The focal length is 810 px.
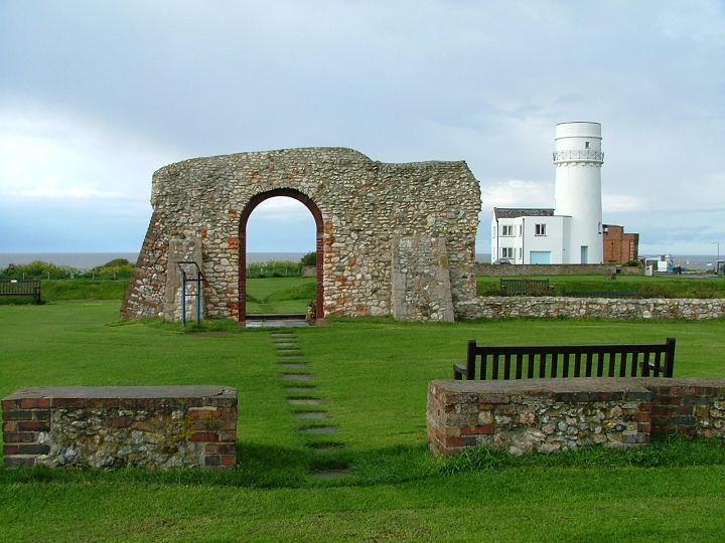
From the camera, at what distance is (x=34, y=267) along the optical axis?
139 feet

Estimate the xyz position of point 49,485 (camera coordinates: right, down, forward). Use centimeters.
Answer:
(-229, 157, 592)

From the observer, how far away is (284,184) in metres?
20.2

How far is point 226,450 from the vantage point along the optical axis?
6254 millimetres

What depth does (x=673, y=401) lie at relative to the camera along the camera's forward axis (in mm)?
7082

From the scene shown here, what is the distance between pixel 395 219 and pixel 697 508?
15.3 metres

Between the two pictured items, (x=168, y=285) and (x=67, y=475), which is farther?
(x=168, y=285)

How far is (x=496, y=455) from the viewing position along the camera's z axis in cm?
651

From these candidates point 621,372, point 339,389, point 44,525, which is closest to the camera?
point 44,525

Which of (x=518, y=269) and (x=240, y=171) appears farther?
(x=518, y=269)

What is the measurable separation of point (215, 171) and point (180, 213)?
1.37 metres

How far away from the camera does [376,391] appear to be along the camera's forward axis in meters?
10.4

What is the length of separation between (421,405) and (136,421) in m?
3.95

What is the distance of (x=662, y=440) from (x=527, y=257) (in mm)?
56134

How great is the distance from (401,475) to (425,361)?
270 inches

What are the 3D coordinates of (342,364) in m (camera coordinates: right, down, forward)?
(-0.31, 1.49, 12.95)

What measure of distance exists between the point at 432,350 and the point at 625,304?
30.2 feet

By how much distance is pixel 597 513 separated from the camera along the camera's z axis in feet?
18.1

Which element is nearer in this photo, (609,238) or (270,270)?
(270,270)

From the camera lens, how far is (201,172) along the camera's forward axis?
2023 centimetres

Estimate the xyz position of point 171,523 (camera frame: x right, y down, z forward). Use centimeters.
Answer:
(-125, 165, 531)

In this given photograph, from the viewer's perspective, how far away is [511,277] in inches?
1682

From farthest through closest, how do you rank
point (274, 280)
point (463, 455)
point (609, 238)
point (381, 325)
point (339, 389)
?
point (609, 238) → point (274, 280) → point (381, 325) → point (339, 389) → point (463, 455)
